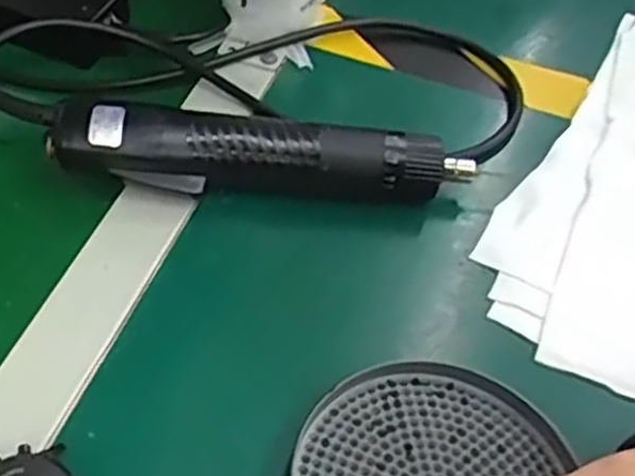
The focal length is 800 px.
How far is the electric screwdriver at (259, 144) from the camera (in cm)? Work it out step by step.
Edge pixels: (48, 133), (469, 179)
Real size across the line of sight ≈ 21.9 cm
Size in the image = √((469 - 48)² + (179 - 133)²) = 424 px
Depth = focal length × real size / size in the image = 800 × 21.9 / 424 = 41.3 cm
